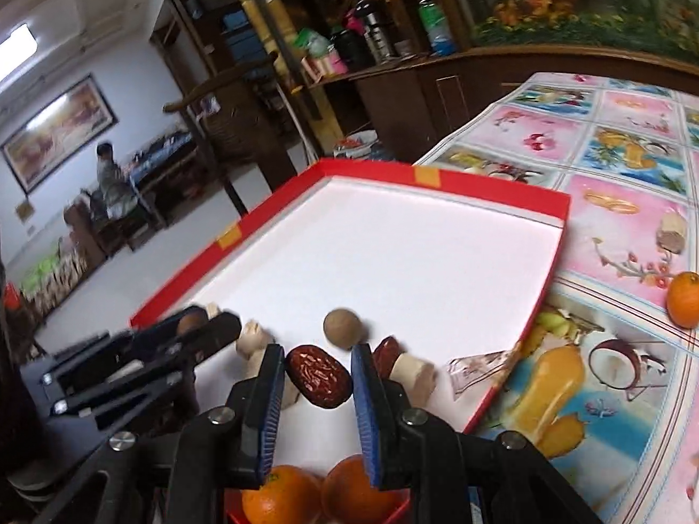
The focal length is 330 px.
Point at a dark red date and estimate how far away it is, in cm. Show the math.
Position in the image: (317, 374)
Edges: (292, 349), (344, 402)
Apparent size = sqrt((344 - 292)^2 + (402 - 349)^2) = 74 px
Real size ≈ 2.7 cm
Depth = focal length * real size / apparent size = 330 * 2.7 / 74 = 12.0 cm
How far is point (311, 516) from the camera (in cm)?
10.6
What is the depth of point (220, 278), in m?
0.298
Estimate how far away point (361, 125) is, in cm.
204.3
